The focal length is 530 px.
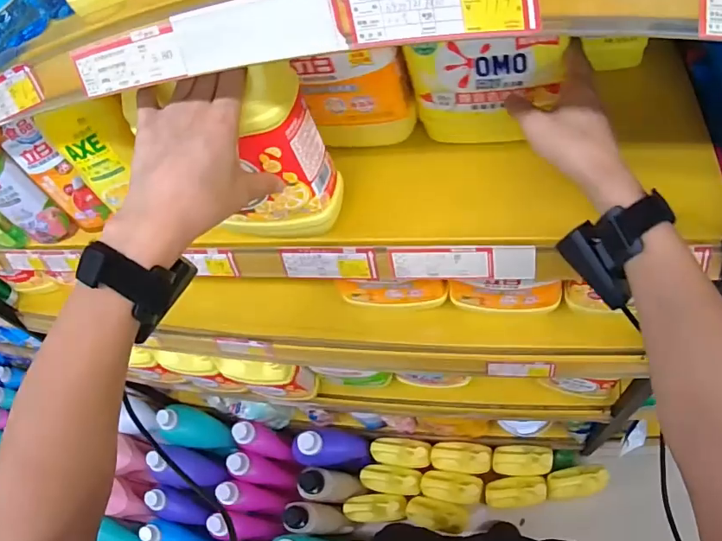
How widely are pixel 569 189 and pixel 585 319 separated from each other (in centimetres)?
29.0

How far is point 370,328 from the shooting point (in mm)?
760

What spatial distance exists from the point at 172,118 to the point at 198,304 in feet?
1.61

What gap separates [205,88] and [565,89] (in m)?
0.27

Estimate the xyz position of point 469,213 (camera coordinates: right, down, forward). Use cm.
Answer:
(9.4, -4.9, 45.3)

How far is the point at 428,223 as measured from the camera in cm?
46.1

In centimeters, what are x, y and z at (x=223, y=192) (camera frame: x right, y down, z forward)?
(-9.0, -5.1, 33.7)

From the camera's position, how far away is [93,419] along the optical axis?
27.5 cm

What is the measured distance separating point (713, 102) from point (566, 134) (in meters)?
0.27

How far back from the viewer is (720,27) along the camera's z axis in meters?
0.20

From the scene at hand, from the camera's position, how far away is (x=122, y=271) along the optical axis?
0.958ft

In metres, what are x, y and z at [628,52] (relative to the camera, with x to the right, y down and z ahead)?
(0.282, -0.226, 0.473)

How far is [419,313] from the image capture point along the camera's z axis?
0.74 meters

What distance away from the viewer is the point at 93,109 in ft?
1.36

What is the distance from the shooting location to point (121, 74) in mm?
296

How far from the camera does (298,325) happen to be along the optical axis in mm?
772
